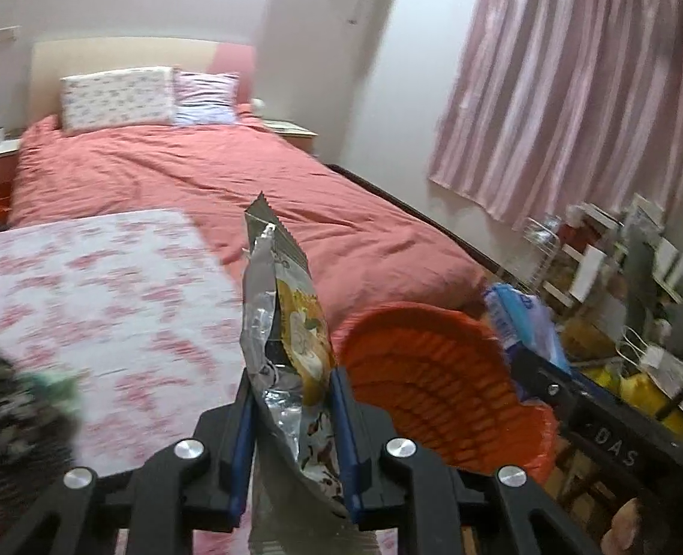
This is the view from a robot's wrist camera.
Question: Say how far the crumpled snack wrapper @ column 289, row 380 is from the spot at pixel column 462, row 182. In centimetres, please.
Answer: around 270.7 cm

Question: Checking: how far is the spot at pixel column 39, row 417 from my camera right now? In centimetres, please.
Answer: around 15.7 cm

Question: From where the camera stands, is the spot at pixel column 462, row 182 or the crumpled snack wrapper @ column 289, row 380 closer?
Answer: the crumpled snack wrapper @ column 289, row 380

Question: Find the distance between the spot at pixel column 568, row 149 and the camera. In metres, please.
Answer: around 1.859 m

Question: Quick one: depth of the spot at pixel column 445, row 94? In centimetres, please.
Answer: around 250.0 cm

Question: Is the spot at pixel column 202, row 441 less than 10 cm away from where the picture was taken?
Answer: yep

